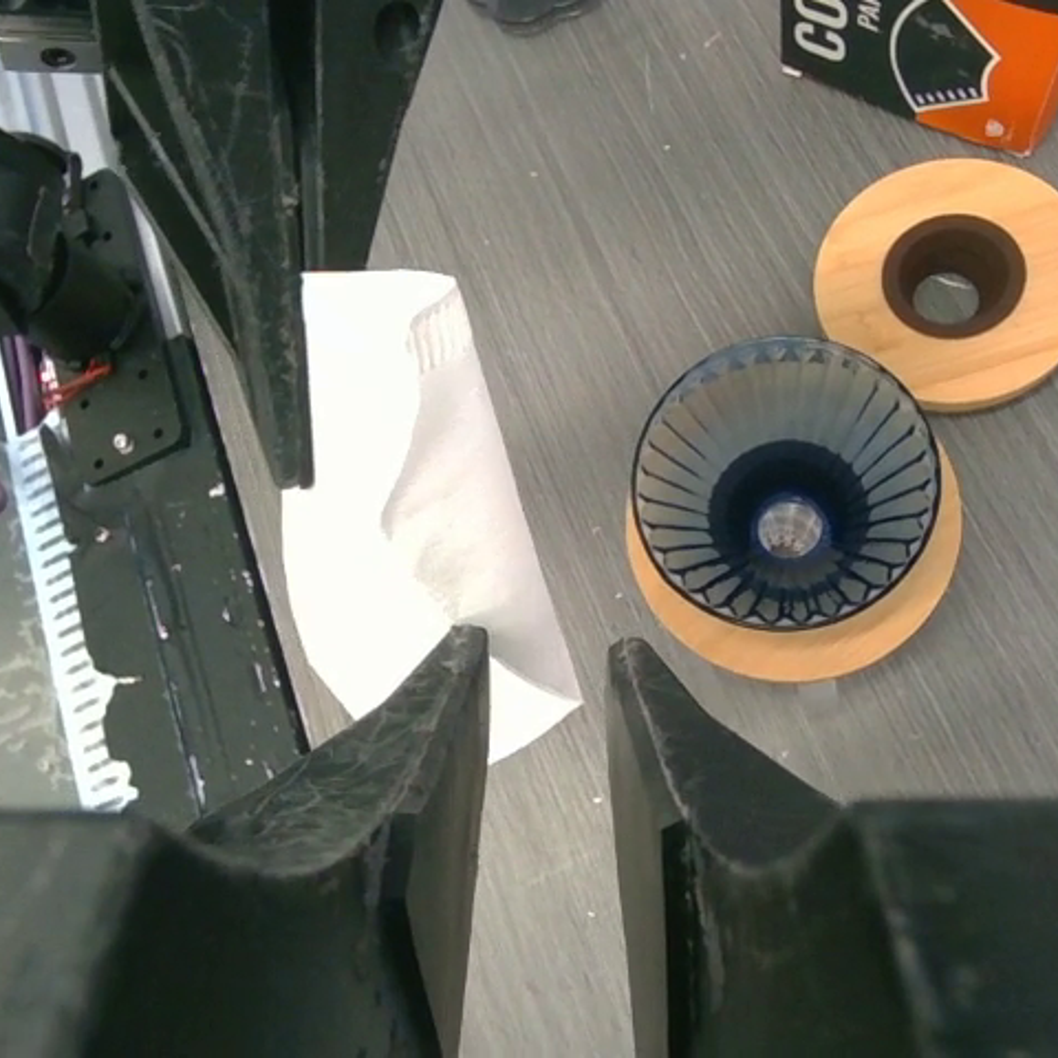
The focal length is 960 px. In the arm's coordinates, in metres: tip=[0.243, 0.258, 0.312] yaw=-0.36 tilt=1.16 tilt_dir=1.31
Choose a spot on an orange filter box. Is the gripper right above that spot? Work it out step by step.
Orange filter box: at (968, 65)
Going straight down, the gripper lands at: (560, 666)
Offset right in the image ≈ 0.137 m
Offset up in the image ≈ 0.294 m
Image right, in the arm's axes = (cos(yaw), sin(yaw)) = (cos(-0.36), sin(-0.36)) = (0.936, -0.352)
Image up, in the arm's axes = (-sin(yaw), cos(yaw)) = (0.352, 0.936)
Move = offset right × image right + offset up × image up = 0.137 × (0.936, -0.352) + 0.294 × (0.352, 0.936) = (0.232, 0.227) m
New position = tip + move = (0.243, 0.258) + (0.232, 0.227) = (0.475, 0.485) m
Distance to move = √(0.232² + 0.227²) = 0.325 m
Lined up (within 0.02 m)? 0.325 ≥ 0.02, so no
